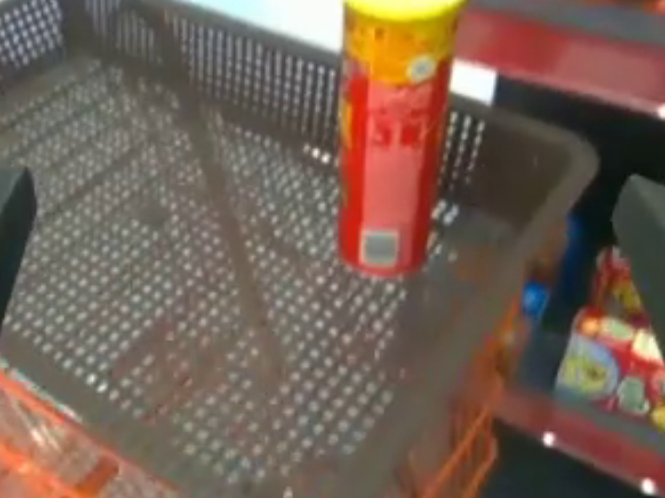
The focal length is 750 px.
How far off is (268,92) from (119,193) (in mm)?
148

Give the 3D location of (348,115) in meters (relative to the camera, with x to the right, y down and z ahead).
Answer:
(0.008, -0.078, 0.444)

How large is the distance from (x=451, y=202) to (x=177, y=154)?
0.227 meters

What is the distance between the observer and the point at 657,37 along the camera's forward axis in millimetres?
532

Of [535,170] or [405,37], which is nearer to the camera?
[405,37]

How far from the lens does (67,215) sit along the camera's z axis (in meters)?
0.583

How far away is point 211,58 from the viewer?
636mm

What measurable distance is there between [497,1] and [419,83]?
0.196m

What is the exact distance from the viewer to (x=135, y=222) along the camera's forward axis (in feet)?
1.891

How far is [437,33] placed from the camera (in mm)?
393

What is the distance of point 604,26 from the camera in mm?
542

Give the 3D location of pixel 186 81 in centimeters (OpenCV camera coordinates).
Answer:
(-13.1, -14.9, 65.7)

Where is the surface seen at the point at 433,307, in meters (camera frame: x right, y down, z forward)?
(0.066, 0.039, 0.518)

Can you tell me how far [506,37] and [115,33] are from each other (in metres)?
0.347

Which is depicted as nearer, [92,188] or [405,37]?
[405,37]

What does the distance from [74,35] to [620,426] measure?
627 millimetres

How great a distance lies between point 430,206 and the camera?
1.628ft

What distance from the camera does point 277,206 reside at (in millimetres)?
580

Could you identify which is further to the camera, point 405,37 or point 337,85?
point 337,85

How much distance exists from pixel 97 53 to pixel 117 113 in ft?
0.275

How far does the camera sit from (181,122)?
638 millimetres
